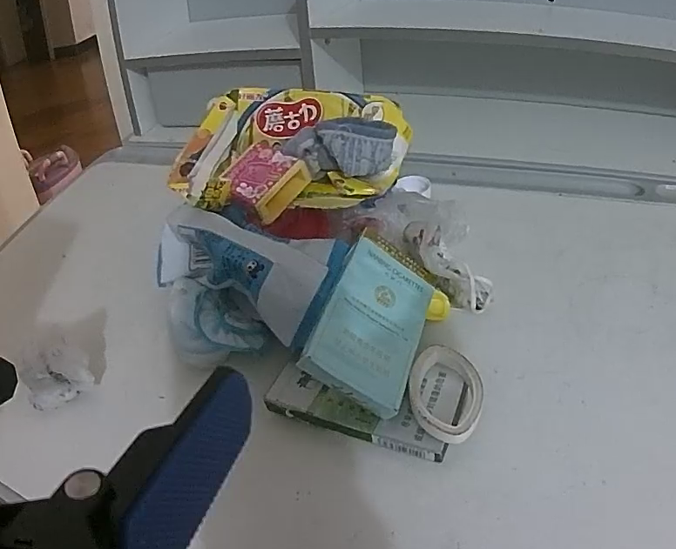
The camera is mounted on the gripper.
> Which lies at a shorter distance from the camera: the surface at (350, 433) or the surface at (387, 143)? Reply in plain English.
The surface at (350, 433) and the surface at (387, 143) differ in depth, and the closer of them is the surface at (350, 433).
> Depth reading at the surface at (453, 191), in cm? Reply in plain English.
Measured from the camera, the surface at (453, 191) is 43.6 cm away.
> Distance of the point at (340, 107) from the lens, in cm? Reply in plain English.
From the look of it, the point at (340, 107) is 34.4 cm from the camera.
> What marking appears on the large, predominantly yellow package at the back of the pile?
It bears a red oval with white Chinese characters.
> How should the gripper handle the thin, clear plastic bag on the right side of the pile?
Pinch a loose fold gently.
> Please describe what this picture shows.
A cluttered pile of packages, boxes, plastic bags and other small items rests on a white surface in front of white shelving, with part of a gripper visible at the lower left.
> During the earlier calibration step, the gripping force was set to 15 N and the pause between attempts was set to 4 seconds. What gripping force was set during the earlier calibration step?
The gripping force was set to 15 N.
